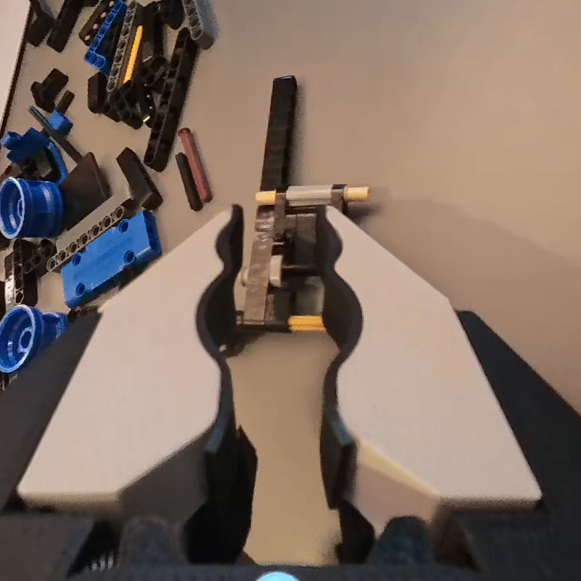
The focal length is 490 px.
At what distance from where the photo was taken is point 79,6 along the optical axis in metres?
0.296

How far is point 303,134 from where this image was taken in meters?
0.190

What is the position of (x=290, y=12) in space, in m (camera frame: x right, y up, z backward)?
(0.000, 0.121, -0.207)

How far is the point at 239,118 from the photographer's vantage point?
209 millimetres

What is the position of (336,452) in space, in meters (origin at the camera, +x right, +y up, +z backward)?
(0.007, -0.023, -0.073)

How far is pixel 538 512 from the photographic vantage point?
0.064m

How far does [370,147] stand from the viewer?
0.173 m

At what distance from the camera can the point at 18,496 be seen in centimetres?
6.4

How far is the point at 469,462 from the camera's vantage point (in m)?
0.069

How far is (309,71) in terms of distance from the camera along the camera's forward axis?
0.641 feet

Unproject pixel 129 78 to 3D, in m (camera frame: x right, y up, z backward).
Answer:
(-0.083, 0.110, -0.245)

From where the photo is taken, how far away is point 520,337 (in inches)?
5.39

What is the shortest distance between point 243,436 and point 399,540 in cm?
11.9
